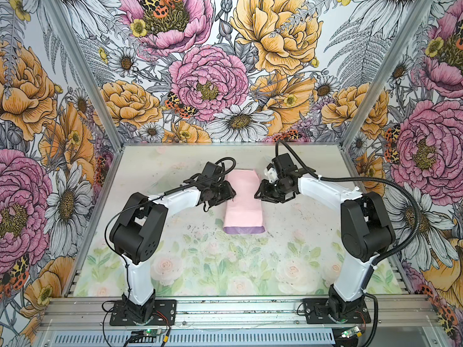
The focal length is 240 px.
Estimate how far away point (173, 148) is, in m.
1.271
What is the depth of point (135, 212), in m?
0.524
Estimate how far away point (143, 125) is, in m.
1.201
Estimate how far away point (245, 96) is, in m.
1.081
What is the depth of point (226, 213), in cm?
90.4
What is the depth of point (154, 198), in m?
0.551
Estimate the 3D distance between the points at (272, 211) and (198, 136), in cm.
54.9
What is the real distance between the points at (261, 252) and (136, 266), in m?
0.495
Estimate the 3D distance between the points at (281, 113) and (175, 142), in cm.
56.9
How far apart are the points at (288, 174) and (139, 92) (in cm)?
74.8
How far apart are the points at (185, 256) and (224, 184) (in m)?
0.300
